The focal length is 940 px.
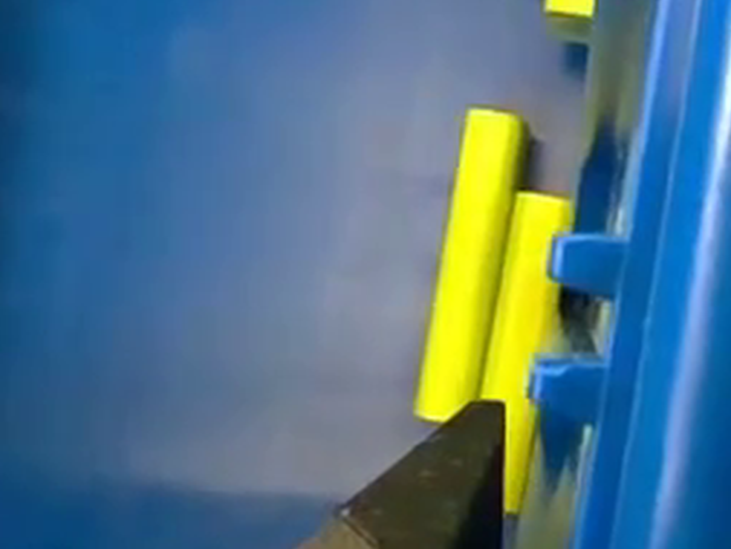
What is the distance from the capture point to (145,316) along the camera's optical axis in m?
0.207

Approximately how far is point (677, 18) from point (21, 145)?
190 mm

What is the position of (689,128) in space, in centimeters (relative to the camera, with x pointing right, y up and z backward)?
(1.9, 0.8, -5.2)

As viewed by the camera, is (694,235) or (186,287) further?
(186,287)

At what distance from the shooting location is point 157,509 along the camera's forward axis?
0.202m

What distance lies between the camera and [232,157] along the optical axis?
0.673ft

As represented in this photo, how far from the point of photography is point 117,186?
0.212 metres

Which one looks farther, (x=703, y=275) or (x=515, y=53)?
(x=515, y=53)

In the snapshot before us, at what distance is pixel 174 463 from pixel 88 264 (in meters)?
0.047

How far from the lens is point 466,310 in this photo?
0.174 metres

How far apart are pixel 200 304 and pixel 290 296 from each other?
0.064 ft

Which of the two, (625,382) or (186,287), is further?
(186,287)

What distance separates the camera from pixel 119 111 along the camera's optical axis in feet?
0.701

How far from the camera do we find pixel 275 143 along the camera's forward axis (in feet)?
0.665

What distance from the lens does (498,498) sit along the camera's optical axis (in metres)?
0.077

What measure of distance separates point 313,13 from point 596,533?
0.165m

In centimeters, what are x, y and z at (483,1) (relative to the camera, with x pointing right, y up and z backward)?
(2.5, 5.6, -19.0)

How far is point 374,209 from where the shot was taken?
19.6 cm

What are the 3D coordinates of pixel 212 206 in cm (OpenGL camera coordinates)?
(-3.1, 1.4, -20.5)

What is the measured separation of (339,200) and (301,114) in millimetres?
20
